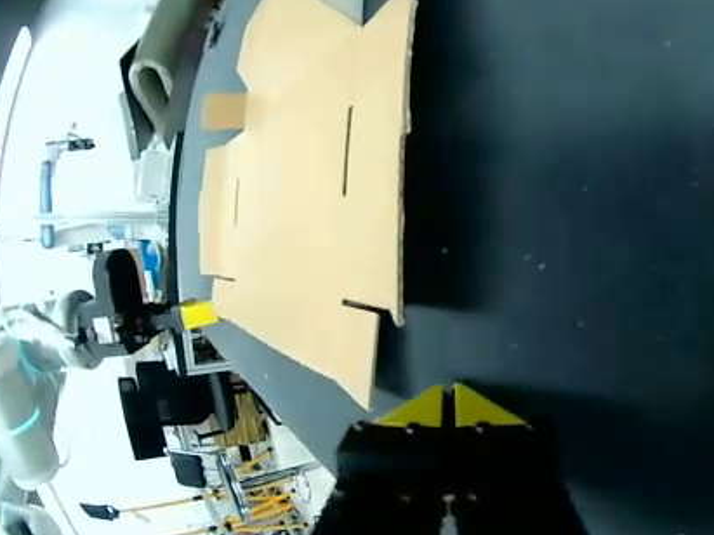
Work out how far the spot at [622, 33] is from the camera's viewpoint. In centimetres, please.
Roughly 6.2 cm.
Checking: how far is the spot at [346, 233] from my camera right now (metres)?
Close to 0.165 m.
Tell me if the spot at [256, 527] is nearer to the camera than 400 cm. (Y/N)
Y
